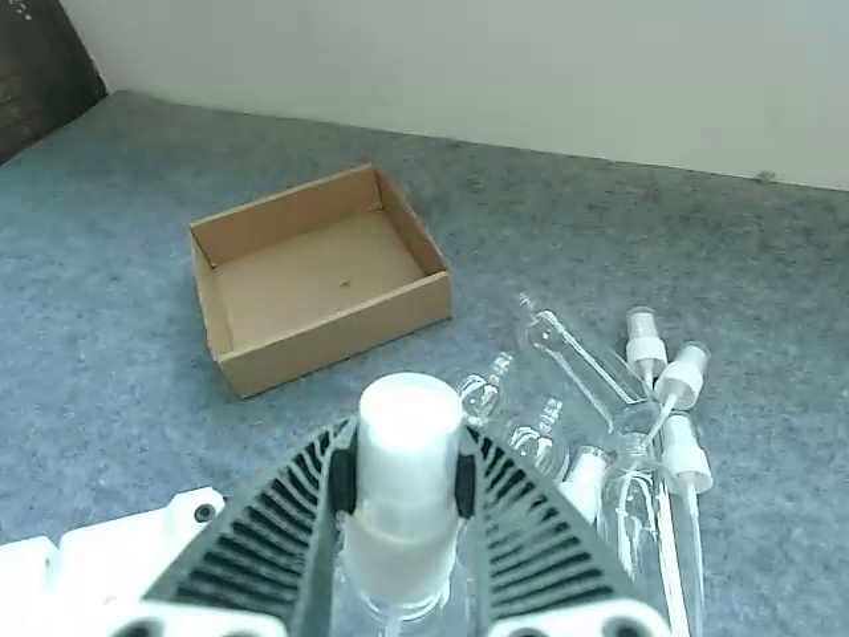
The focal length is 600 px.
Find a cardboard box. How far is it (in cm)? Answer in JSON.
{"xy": [323, 271], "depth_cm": 44.9}
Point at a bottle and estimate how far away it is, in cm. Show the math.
Pixel: (479, 392)
Opposite edges: (471, 375), (501, 399)
Size in the image = √((501 − 471)² + (399 − 375)²) = 38 px
Physical size ≈ 2.4 cm
Depth = focal length × physical size / size in the image = 600 × 2.4 / 38 = 37.9 cm
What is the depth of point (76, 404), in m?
0.396
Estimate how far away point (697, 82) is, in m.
0.429
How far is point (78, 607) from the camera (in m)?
0.141
